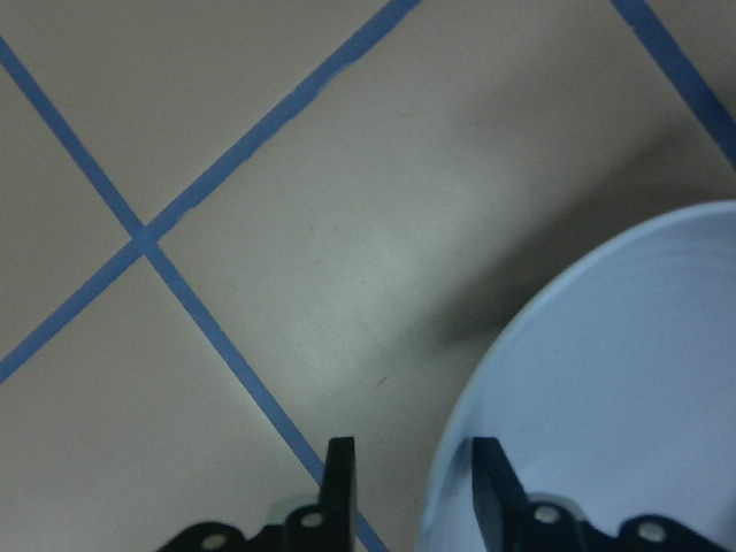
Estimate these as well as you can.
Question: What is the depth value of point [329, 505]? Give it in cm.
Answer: Roughly 11.9 centimetres from the viewpoint.

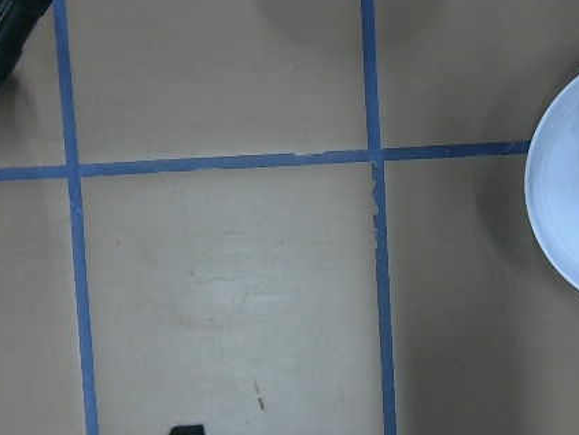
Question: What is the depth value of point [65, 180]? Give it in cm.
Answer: Roughly 52.2 centimetres from the viewpoint.

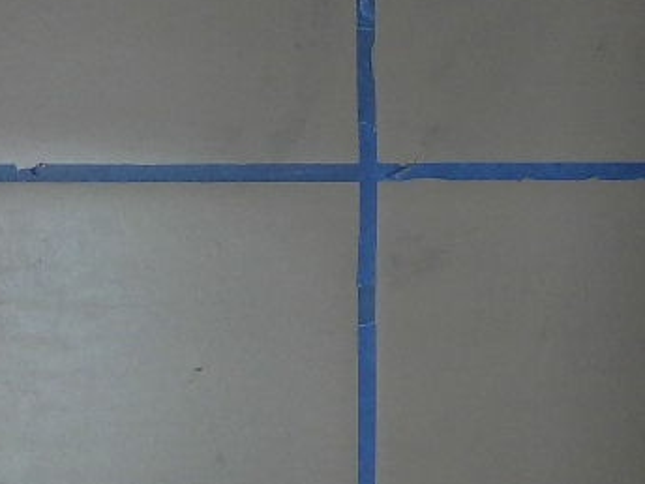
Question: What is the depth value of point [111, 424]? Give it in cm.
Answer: Roughly 50.2 centimetres from the viewpoint.

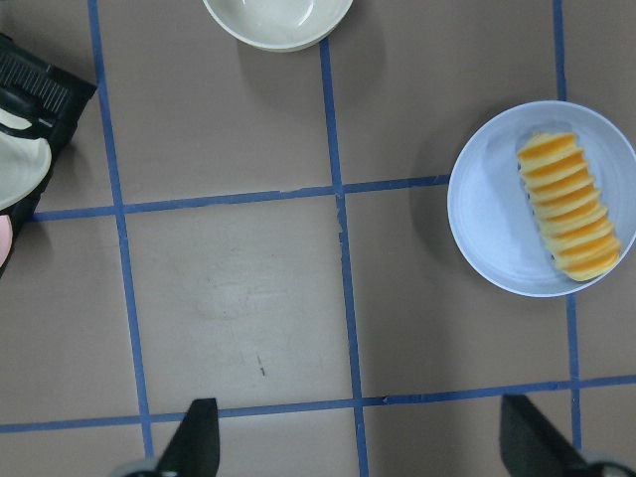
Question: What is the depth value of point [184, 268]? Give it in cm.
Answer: Roughly 50.6 centimetres from the viewpoint.

